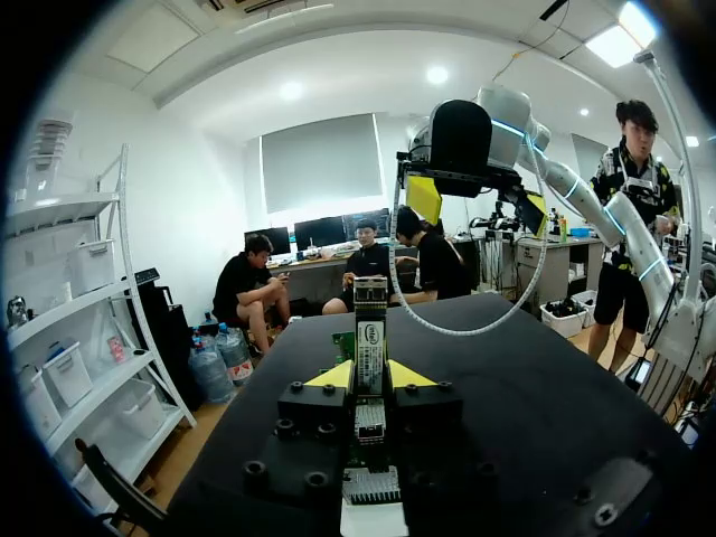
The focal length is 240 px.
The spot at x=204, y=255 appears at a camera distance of 2.05 metres.
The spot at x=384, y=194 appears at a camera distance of 2.83 metres.
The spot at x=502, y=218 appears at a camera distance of 1.94 metres.
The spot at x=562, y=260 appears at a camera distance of 1.51 metres.
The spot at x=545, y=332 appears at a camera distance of 0.42 metres.
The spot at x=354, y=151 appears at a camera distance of 2.74 metres.
